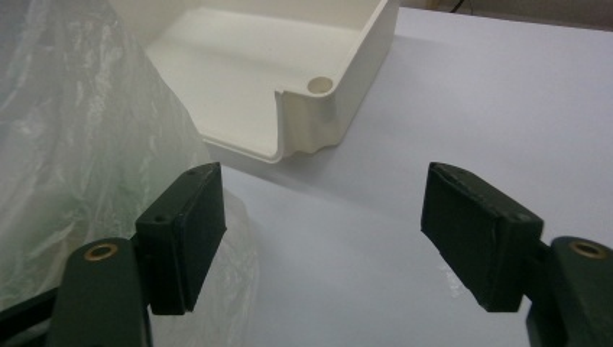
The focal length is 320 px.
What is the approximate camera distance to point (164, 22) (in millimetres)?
390

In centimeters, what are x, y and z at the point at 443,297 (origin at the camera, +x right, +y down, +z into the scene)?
(8.3, 7.5, 18.9)

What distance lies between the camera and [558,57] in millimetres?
280

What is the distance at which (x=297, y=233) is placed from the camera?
22.5cm

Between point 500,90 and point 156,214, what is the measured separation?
0.294 meters

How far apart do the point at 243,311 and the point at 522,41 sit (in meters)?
0.339

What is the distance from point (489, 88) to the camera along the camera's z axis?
10.71 inches

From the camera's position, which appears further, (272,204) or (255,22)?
(255,22)

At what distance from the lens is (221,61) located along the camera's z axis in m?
0.349

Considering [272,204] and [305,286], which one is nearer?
[305,286]

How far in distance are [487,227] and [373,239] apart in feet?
0.482

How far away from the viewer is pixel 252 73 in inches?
12.99

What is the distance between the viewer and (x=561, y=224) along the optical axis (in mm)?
202

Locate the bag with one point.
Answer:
(80,136)

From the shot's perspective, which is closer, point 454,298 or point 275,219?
point 454,298

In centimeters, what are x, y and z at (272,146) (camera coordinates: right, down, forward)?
(-2.9, -2.3, 27.1)

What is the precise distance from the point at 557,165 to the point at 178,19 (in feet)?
1.429

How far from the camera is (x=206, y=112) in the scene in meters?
0.309
